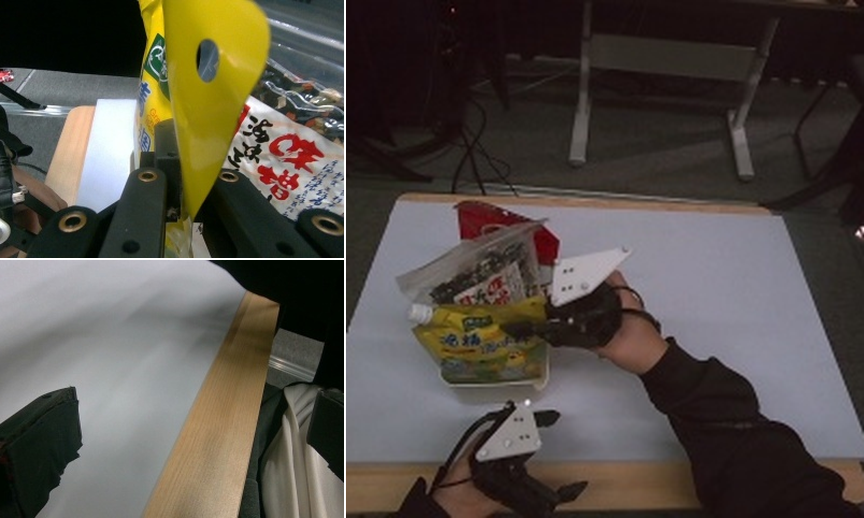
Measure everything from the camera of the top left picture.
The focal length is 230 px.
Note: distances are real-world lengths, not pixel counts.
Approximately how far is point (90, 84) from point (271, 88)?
152.7 centimetres

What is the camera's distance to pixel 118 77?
159.8 cm

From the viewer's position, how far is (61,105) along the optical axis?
52.79 inches

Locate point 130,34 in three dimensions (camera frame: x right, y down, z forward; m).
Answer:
(-0.207, -0.468, 1.146)

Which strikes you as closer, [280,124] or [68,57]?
[280,124]

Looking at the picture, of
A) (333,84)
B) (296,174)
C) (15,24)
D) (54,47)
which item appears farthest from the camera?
(54,47)

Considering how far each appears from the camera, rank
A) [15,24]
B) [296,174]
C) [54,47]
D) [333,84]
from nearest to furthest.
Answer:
[333,84] < [296,174] < [15,24] < [54,47]

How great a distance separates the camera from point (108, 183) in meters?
0.303

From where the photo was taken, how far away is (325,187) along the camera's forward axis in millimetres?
153

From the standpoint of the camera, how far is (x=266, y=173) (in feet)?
0.564

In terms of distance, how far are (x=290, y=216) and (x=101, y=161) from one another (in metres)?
0.241

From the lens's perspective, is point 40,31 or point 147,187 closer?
point 147,187

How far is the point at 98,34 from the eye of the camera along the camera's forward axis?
1.135 metres

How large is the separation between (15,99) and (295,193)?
1438mm

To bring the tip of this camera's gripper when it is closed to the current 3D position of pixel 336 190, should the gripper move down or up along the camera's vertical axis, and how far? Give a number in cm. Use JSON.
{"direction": "down", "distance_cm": 3.1}

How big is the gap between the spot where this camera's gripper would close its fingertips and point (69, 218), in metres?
0.064

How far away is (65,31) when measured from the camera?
1.106 metres

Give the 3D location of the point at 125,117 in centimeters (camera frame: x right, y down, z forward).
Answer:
(-8.0, -1.9, 39.4)

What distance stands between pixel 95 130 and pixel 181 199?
0.313m

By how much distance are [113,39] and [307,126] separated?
3.840 feet

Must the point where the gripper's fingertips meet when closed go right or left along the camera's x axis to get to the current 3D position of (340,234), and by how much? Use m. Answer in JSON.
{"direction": "right", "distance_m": 0.039}

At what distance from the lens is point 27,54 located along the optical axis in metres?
1.182

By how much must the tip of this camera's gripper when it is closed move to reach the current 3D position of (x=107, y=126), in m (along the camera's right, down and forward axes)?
(-0.104, -0.011, 0.263)

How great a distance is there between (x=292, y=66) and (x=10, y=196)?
0.177 m

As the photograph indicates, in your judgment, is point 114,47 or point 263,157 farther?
point 114,47

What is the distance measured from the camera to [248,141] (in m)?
0.173

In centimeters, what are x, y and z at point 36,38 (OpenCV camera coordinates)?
(-68.7, -46.0, 111.7)
